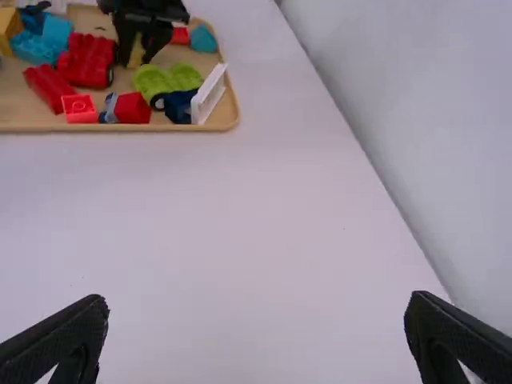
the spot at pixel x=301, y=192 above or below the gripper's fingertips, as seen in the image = above
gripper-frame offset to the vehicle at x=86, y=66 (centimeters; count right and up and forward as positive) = [-21.9, 4.9, 35.4]
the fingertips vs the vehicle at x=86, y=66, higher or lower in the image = lower
